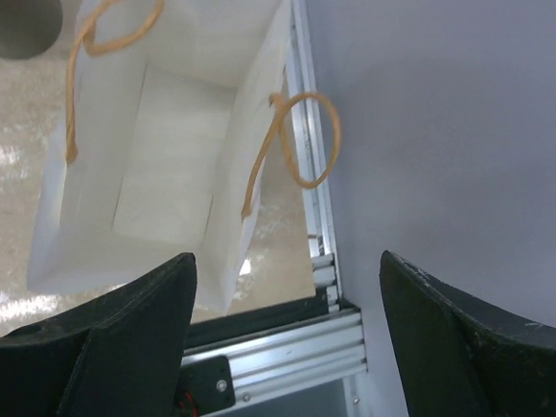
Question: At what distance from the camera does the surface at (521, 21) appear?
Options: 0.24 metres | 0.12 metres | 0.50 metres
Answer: 0.24 metres

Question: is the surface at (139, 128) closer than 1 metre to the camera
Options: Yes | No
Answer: Yes

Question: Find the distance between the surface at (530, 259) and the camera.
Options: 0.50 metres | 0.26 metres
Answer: 0.26 metres

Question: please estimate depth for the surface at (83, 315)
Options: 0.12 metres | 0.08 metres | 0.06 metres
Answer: 0.08 metres

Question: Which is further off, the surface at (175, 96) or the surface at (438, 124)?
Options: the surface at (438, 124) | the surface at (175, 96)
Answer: the surface at (175, 96)

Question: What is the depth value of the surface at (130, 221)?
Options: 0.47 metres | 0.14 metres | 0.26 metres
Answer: 0.47 metres

